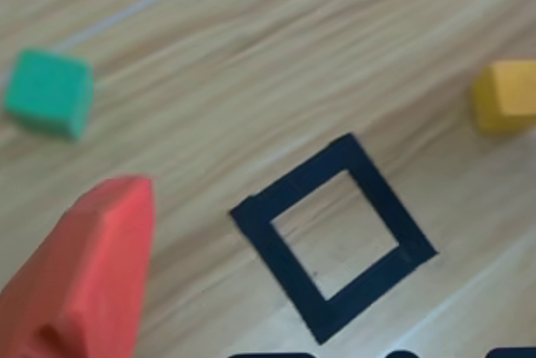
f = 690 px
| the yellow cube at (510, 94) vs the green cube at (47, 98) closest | The green cube |
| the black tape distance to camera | 17 inches |
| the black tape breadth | 4 inches |
